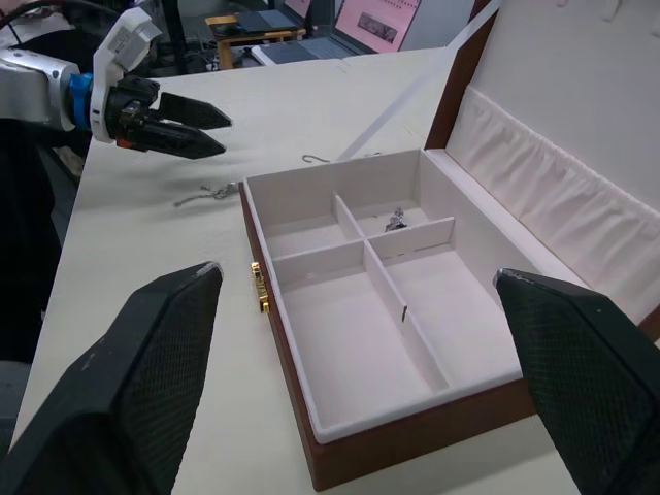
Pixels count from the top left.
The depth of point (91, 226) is 36.3 cm.
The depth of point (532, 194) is 28.6 cm.
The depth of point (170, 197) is 39.6 cm.
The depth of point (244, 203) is 31.0 cm.
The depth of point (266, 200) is 33.2 cm.
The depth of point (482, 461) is 21.4 cm.
